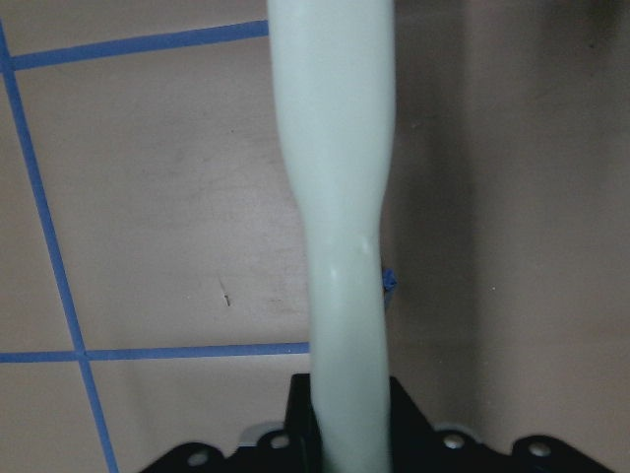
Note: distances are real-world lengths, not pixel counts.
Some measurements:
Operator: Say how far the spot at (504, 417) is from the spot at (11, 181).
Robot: Around 0.435 m.
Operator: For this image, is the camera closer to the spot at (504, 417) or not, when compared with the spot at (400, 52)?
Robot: Nope.
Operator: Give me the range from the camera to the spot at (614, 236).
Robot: Around 0.318 m.
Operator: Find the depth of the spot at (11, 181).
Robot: Around 0.359 m.
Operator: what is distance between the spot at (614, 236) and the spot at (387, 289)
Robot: Around 0.162 m.
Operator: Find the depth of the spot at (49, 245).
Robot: Around 0.371 m.
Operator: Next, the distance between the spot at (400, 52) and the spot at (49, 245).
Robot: Around 0.309 m.
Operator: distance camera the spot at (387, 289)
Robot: Around 0.346 m.
